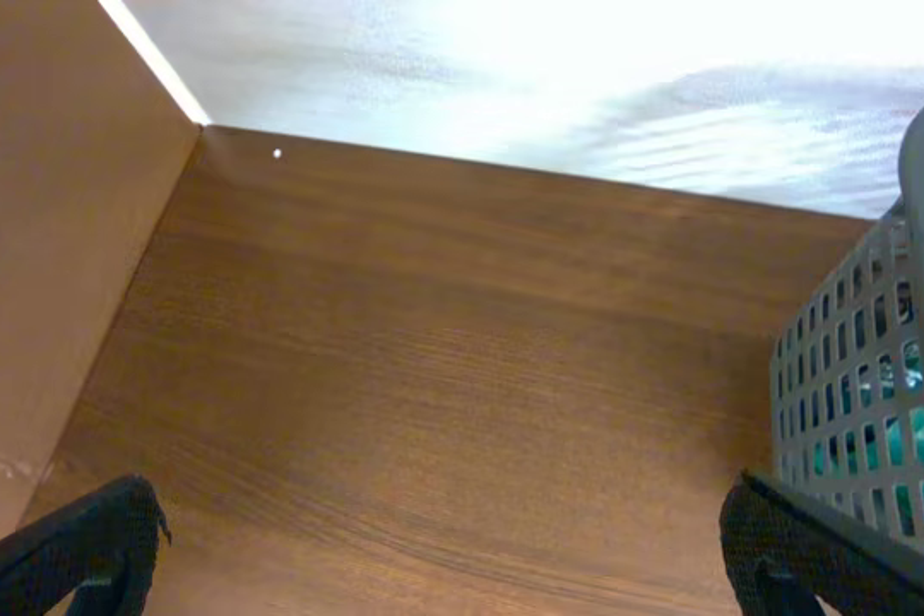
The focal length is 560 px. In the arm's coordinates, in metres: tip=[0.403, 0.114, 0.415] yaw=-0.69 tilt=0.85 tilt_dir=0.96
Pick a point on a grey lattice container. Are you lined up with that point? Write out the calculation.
Grey lattice container: at (882, 315)
Where the gripper would land, going straight down: (494, 532)
Error right in the image ≈ 0.228 m
Error up in the image ≈ 0.115 m
Image right, in the arm's axes = (cos(yaw), sin(yaw)) = (cos(-0.69), sin(-0.69)) = (0.771, -0.637)
Image up, in the arm's axes = (-sin(yaw), cos(yaw)) = (0.637, 0.771)
Move = error right × image right + error up × image up = 0.228 × (0.771, -0.637) + 0.115 × (0.637, 0.771) = (0.249, -0.057) m
New position = tip + move = (0.403, 0.114) + (0.249, -0.057) = (0.652, 0.057) m
Distance to move = √(0.249² + (-0.057)²) = 0.255 m
Lined up (within 0.02 m)? 0.255 ≥ 0.02, so no
